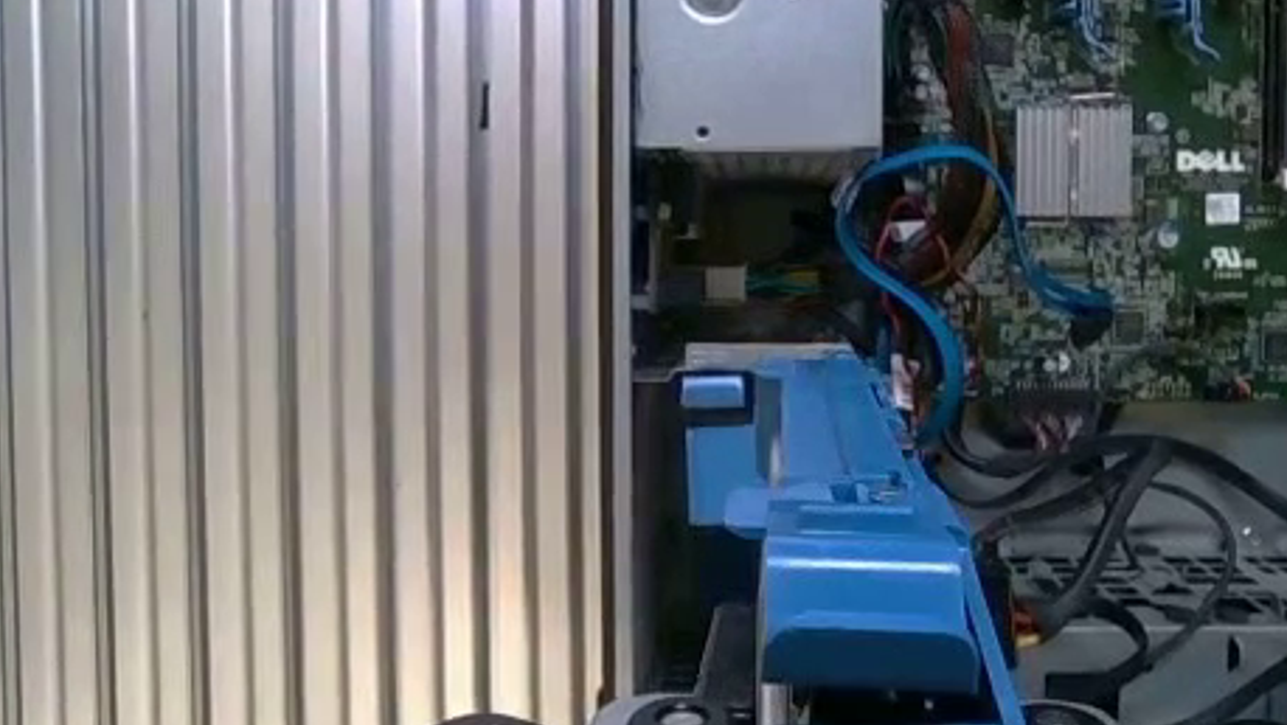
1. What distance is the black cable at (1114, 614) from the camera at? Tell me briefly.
Estimated at 361mm.
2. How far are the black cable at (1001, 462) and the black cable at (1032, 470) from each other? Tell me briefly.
Approximately 18mm.
